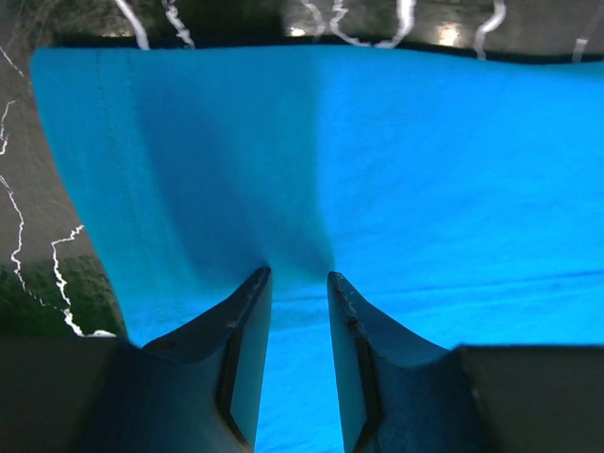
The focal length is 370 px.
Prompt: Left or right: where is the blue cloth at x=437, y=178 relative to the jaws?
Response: Right.

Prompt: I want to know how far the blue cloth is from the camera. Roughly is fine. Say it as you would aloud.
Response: Fourteen centimetres.

